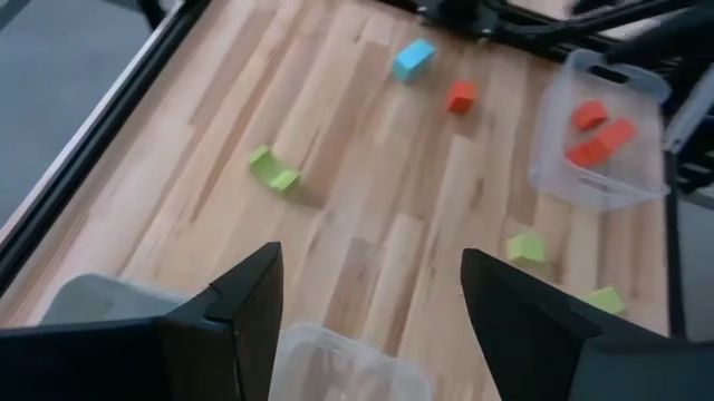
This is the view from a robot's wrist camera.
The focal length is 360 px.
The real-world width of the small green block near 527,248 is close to forty millimetres.
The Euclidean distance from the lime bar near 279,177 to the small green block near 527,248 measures three hundred nine millimetres.
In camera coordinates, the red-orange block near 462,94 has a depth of five hundred three millimetres.
